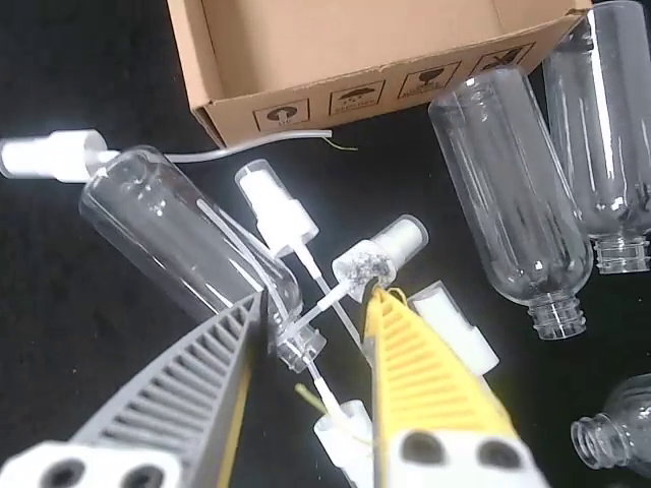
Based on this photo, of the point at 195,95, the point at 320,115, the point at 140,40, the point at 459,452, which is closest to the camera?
the point at 459,452

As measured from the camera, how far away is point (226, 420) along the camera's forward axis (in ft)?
0.309

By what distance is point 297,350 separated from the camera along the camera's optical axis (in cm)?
19.5

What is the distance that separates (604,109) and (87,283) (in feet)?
0.851

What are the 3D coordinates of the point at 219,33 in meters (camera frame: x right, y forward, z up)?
(-0.051, 0.251, 0.111)

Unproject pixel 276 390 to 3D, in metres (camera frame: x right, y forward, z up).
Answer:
(-0.017, 0.216, -0.071)

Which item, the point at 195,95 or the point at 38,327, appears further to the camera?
the point at 38,327

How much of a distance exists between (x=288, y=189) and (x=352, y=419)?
112 millimetres

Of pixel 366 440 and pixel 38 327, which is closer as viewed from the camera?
pixel 366 440

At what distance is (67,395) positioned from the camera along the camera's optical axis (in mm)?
221

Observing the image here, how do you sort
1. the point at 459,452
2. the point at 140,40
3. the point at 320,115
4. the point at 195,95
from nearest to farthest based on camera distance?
the point at 459,452, the point at 195,95, the point at 320,115, the point at 140,40

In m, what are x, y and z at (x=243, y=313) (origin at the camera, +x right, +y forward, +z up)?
(-0.018, 0.118, -0.019)

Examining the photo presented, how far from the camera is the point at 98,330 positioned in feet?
0.741

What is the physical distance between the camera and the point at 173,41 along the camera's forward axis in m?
0.253

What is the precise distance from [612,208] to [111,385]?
24.2cm

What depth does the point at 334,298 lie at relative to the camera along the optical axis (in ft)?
0.668

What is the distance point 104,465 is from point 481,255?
174 mm

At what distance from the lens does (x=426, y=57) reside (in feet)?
0.590

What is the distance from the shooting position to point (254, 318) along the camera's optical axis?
4.68 inches

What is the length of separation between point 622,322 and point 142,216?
0.220 m

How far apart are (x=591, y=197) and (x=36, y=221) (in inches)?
10.58

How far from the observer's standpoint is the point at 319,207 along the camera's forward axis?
0.229 m

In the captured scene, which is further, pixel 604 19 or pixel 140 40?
pixel 140 40
